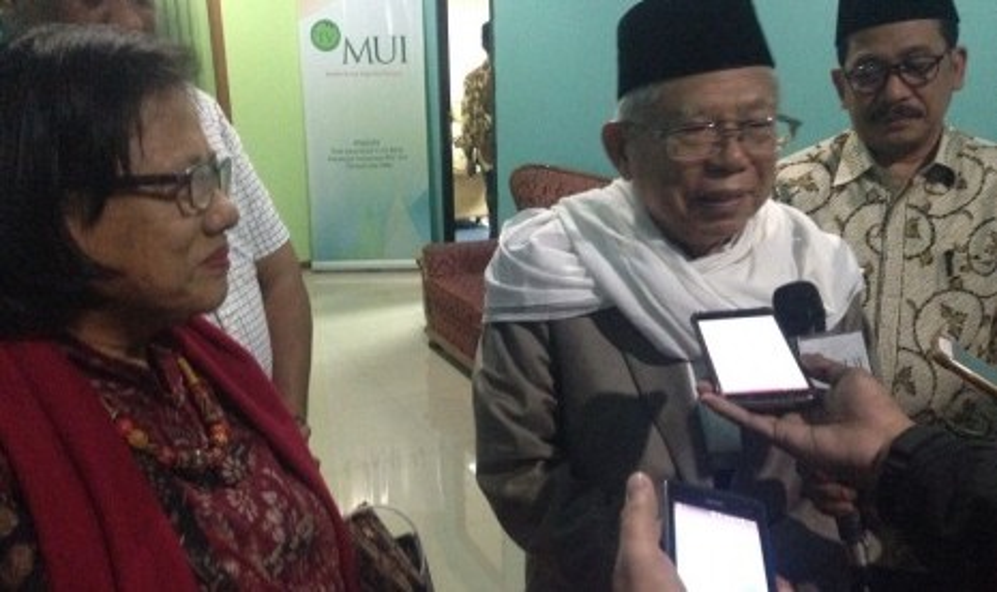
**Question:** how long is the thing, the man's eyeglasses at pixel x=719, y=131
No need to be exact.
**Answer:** 0.15 metres.

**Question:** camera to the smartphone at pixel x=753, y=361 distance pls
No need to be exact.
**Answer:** 1.15 metres.

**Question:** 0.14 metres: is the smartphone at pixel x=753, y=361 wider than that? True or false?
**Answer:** False.

